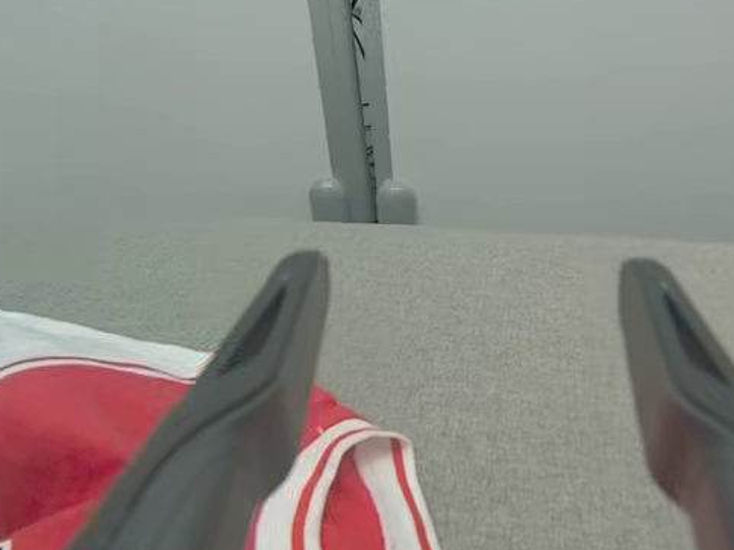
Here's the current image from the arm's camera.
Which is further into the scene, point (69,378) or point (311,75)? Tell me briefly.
It would be point (311,75).
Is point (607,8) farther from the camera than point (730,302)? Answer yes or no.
Yes.
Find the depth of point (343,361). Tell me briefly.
0.320 m or so.
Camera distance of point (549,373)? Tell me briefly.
Roughly 0.298 m from the viewpoint.
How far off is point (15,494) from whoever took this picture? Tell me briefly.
Roughly 0.219 m.
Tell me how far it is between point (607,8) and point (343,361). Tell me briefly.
That's roughly 0.420 m.
